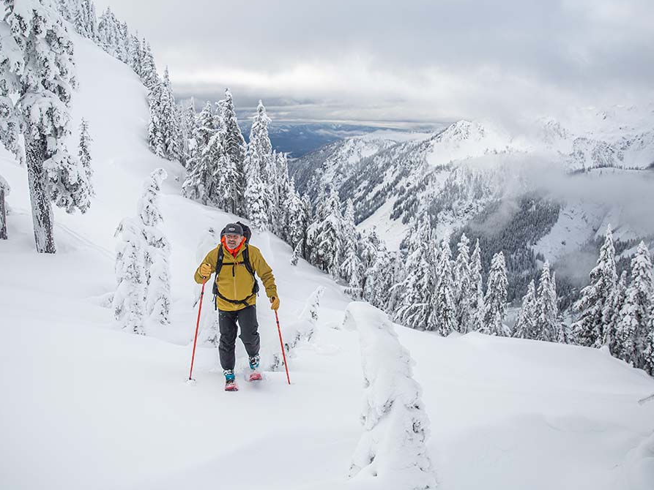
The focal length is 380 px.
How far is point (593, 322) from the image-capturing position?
99.9 feet

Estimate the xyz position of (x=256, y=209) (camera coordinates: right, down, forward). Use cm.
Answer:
(-607, -299, 3162)

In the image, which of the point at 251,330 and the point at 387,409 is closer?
the point at 387,409

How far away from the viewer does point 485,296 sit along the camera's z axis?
4689 cm

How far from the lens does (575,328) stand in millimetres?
31913

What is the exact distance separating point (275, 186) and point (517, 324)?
108 ft

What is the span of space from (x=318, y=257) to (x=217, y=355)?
31.9 m

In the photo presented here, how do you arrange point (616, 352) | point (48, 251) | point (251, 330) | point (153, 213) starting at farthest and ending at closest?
point (616, 352), point (48, 251), point (153, 213), point (251, 330)

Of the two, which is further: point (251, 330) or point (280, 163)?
point (280, 163)

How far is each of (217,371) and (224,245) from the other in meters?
2.20

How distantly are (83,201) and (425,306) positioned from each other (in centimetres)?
2701

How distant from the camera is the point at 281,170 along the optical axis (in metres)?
47.2

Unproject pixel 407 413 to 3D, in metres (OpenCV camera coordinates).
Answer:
(0.71, 1.51, 3.43)

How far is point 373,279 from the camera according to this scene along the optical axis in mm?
40062

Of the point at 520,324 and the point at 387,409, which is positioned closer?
the point at 387,409

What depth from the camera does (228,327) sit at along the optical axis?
5672 millimetres

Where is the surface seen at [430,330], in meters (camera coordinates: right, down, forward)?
(8.66, 7.33, 32.74)

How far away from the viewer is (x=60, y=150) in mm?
11798

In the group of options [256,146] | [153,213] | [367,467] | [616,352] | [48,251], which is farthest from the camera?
[256,146]

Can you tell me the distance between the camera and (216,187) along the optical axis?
120 ft

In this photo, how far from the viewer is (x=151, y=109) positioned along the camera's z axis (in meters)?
51.2

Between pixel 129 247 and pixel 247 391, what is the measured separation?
20.8ft

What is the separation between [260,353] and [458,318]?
114ft
